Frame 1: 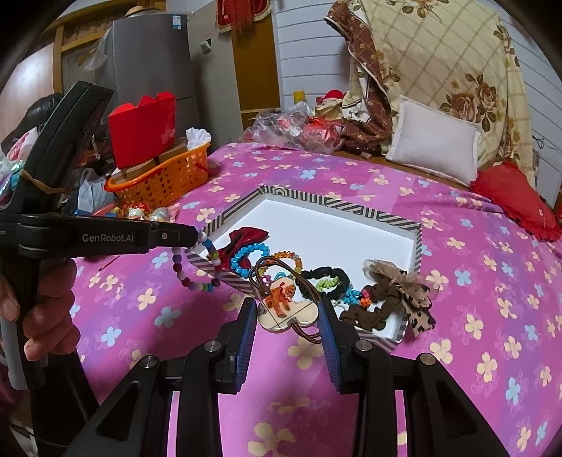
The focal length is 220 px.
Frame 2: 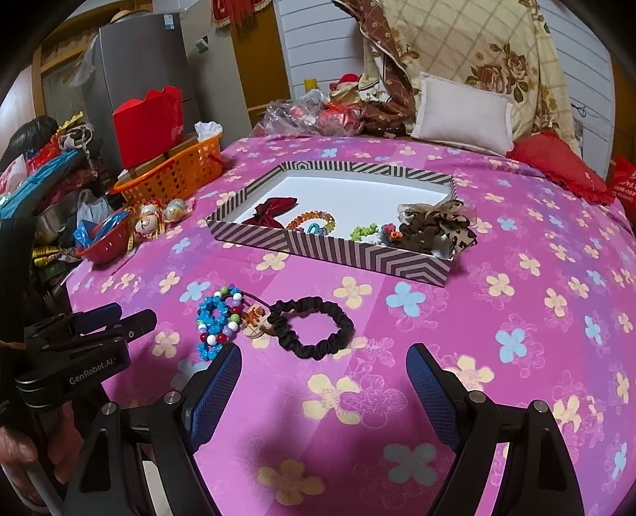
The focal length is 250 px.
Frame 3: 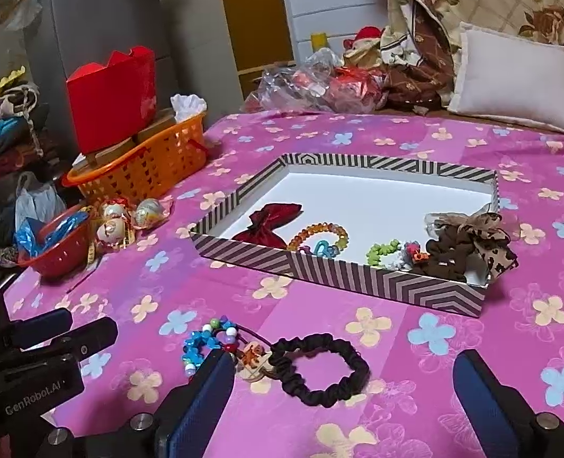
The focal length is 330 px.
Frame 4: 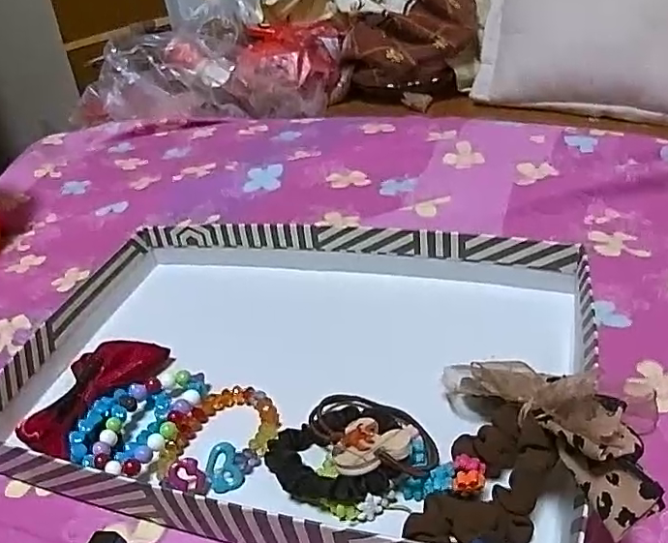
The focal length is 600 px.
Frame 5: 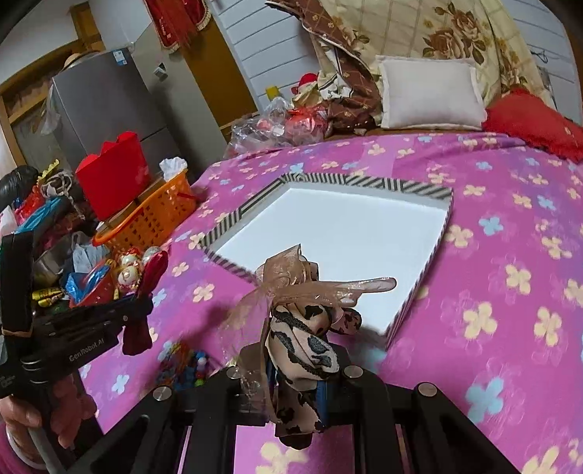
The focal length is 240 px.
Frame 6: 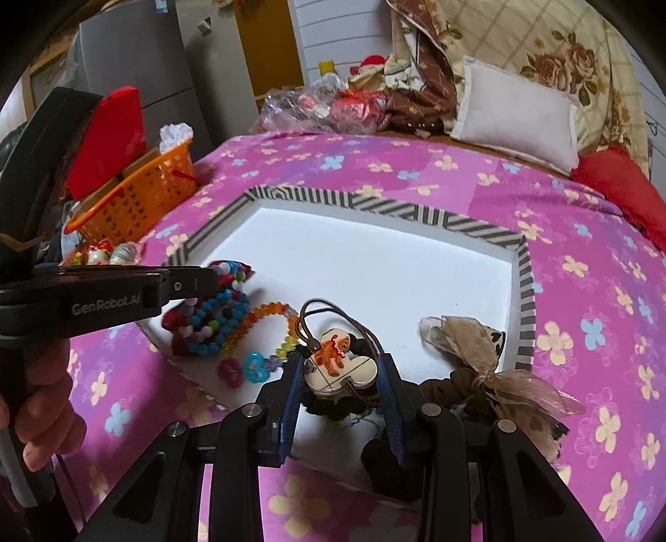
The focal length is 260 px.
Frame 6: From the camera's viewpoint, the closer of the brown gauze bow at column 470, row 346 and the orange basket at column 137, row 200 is the brown gauze bow.
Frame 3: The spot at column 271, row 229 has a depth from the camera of 16.0 in.
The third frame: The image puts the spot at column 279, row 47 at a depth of 51.3 in.
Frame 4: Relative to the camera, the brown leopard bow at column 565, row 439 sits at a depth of 8.5 in.
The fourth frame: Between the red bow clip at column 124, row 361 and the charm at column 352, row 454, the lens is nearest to the charm.
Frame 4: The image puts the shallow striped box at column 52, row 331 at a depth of 14.4 in.
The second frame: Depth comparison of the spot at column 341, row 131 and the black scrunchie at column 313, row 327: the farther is the spot at column 341, row 131.
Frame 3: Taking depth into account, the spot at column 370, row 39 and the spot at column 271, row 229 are 37.4 in apart.
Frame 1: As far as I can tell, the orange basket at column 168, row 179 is 19.5 in from the camera.
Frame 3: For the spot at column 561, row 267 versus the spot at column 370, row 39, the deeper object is the spot at column 370, row 39.
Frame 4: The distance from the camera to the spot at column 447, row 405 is 11.9 in.
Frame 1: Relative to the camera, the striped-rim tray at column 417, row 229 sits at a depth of 12.4 in.
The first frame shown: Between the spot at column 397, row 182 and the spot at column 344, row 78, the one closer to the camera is the spot at column 397, row 182.
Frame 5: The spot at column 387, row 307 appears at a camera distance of 8.4 in.
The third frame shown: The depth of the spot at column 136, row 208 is 21.6 in.
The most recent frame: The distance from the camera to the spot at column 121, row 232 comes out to 13.3 in.
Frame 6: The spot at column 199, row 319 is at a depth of 7.2 in.
